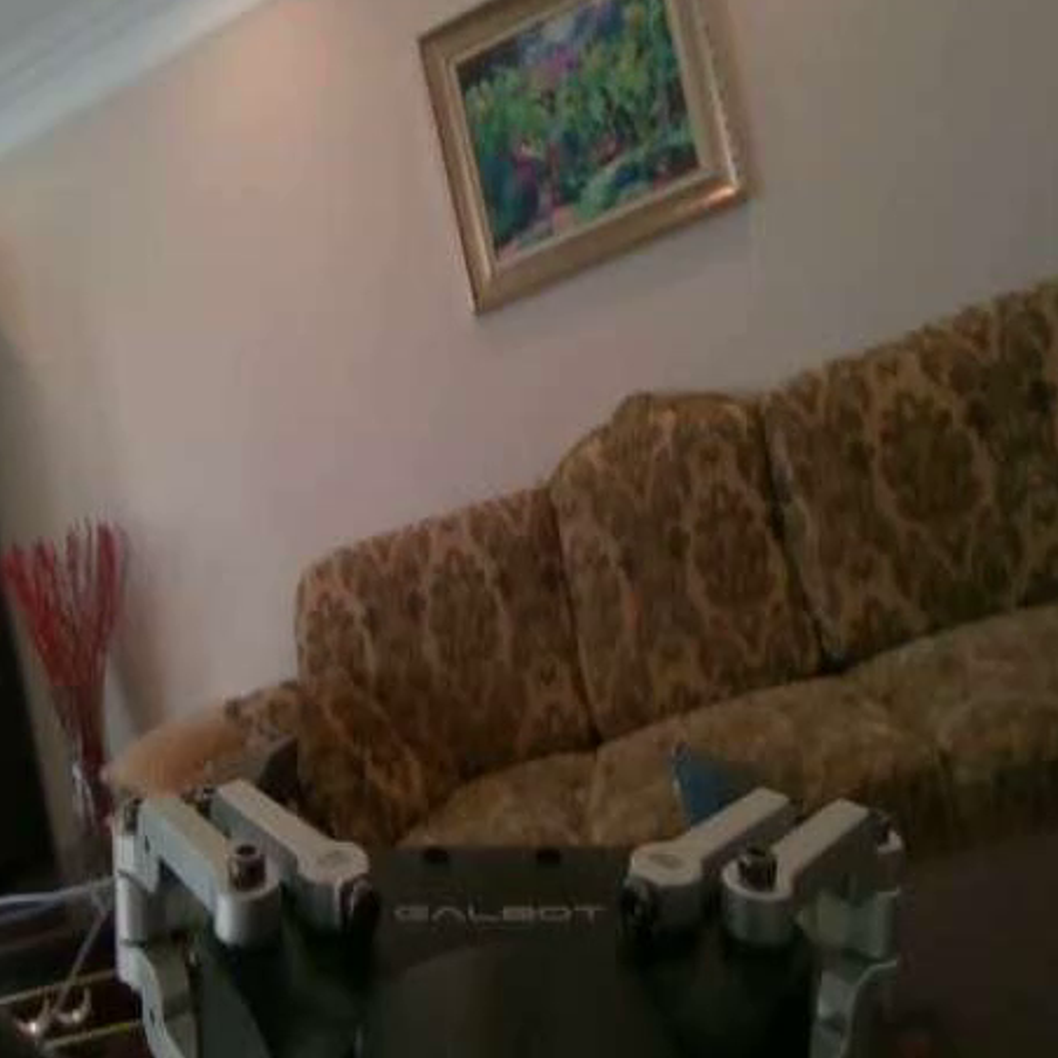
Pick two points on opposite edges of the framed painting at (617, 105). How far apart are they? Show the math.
Physical size: about 80.5 cm
Edge pixels: (442, 153), (730, 76)
Size in the image = sqrt((730 - 442)^2 + (153 - 76)^2) = 298 px
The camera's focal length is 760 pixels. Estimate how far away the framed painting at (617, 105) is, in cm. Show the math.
Distance from the camera = focal length * physical size / size in the image = 760 * 80.5 / 298 = 205.3 cm
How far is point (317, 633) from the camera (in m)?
2.004
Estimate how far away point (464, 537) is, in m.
1.953
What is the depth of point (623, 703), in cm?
176.6
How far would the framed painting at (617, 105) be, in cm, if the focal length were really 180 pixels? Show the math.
Distance from the camera = focal length * physical size / size in the image = 180 * 80.5 / 298 = 48.6 cm
